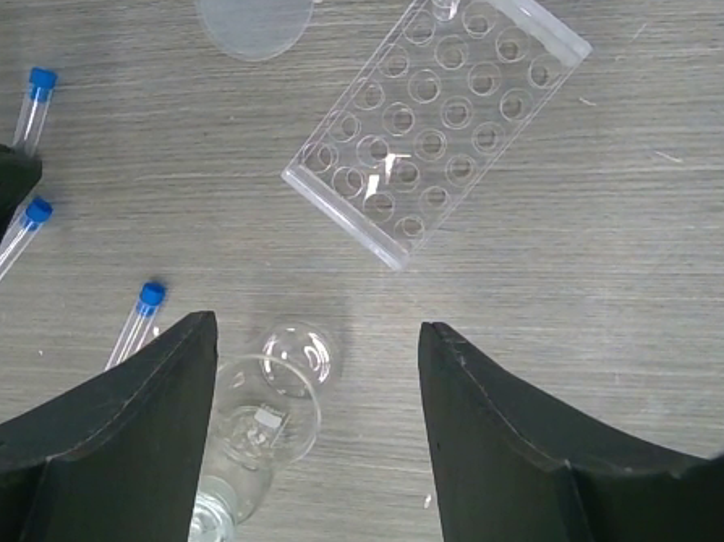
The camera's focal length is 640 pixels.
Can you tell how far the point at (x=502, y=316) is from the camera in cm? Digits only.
34.1
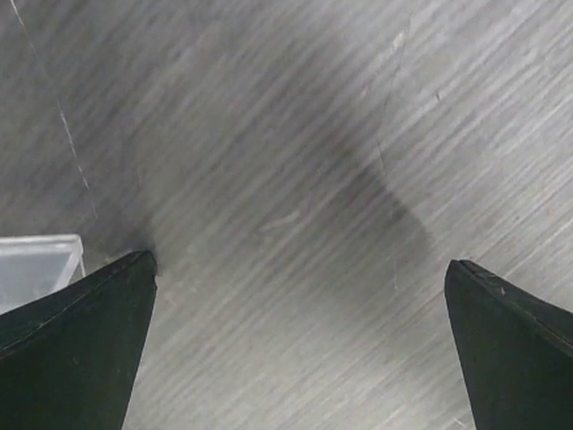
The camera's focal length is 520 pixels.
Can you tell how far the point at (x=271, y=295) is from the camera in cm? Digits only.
16.4
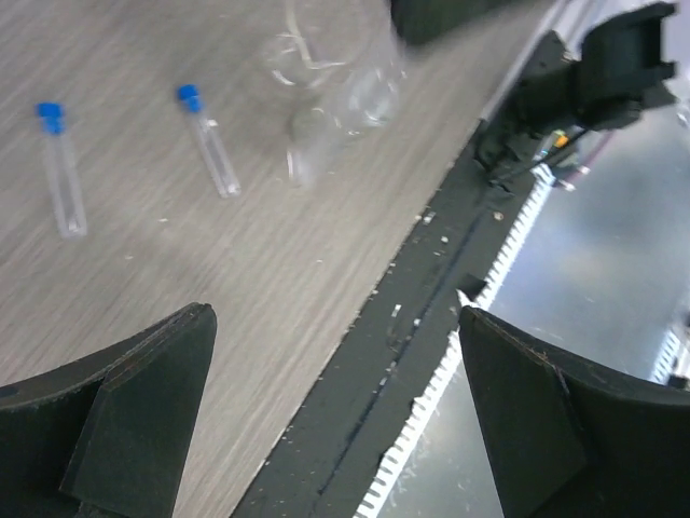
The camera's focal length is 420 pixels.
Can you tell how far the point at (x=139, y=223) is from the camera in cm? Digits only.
29.0
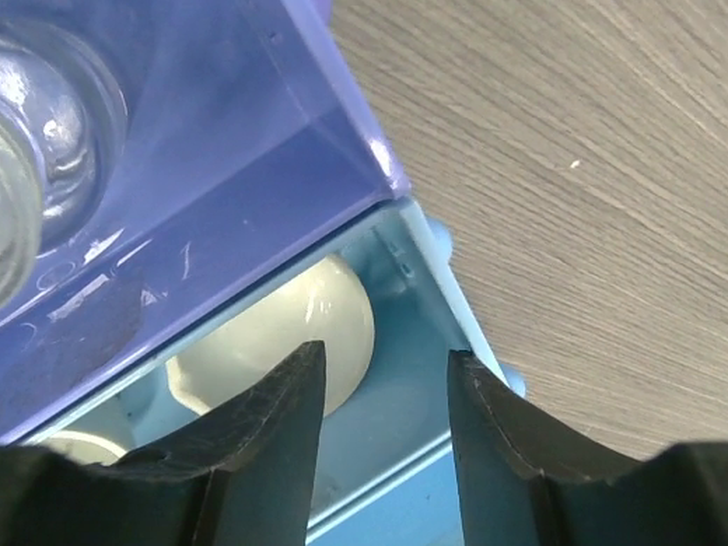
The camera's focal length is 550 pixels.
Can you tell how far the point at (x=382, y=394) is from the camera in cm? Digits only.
17.5
